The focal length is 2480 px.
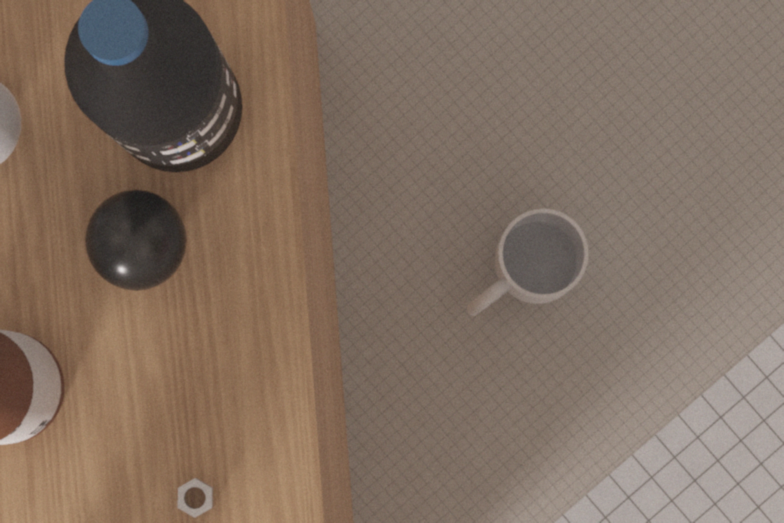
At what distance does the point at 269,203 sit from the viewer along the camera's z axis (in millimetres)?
1422

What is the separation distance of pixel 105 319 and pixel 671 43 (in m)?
0.71

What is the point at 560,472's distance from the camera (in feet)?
6.42

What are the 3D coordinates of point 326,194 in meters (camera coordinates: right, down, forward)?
(-0.051, -0.051, 1.910)

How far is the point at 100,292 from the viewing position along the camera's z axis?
1420 millimetres

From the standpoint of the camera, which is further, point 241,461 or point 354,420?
point 354,420

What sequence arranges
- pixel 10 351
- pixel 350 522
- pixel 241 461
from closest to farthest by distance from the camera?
pixel 10 351, pixel 241 461, pixel 350 522

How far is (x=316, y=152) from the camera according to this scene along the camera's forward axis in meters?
1.76

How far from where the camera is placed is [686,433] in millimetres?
2820

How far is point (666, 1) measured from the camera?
1.98 metres

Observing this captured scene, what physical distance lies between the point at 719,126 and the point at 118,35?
92.8 centimetres

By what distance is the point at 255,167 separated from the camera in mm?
1423

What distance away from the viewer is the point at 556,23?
1977mm

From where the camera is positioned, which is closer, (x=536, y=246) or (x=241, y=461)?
(x=241, y=461)

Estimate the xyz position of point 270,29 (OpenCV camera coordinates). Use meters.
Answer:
(-0.070, -0.134, 1.428)

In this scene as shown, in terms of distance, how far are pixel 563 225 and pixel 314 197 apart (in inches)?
12.28

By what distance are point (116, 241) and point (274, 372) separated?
124 millimetres
